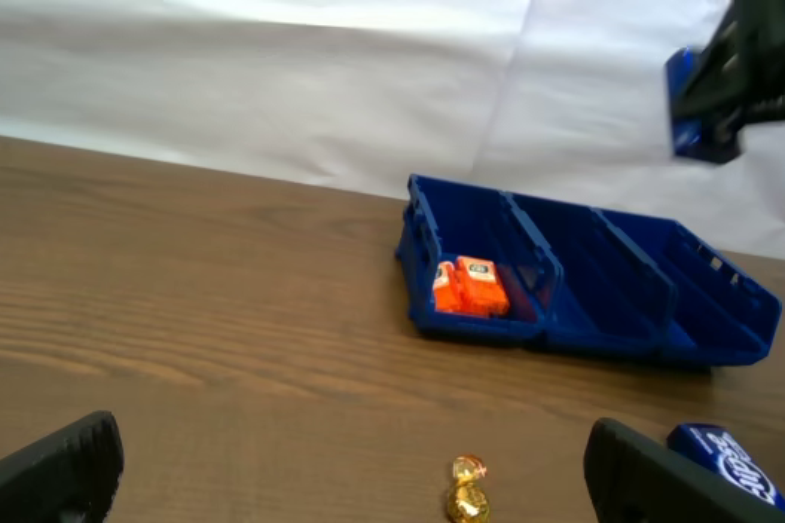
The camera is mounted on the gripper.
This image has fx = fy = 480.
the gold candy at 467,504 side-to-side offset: 2.4 inches right
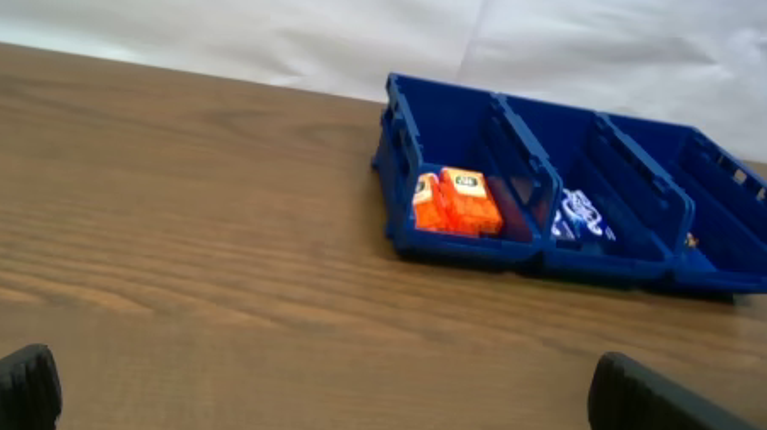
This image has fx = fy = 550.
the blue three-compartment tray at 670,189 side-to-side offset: 9.3 inches right
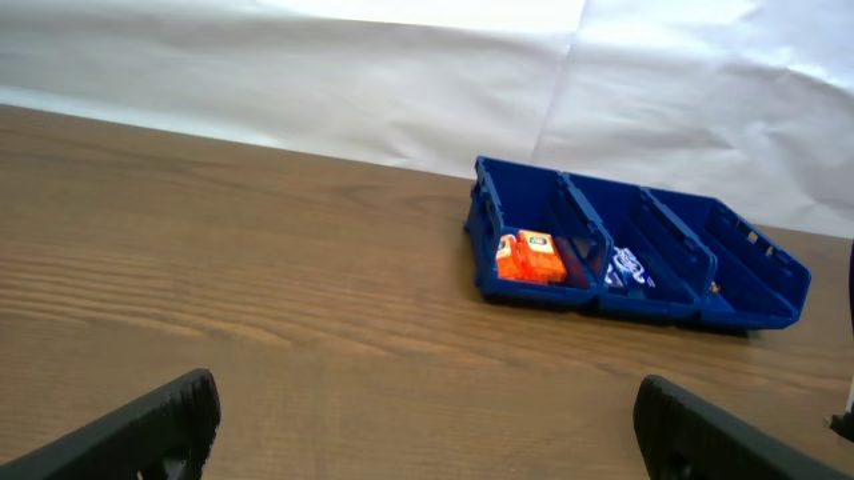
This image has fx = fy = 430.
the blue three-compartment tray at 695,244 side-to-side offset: 9.3 inches right
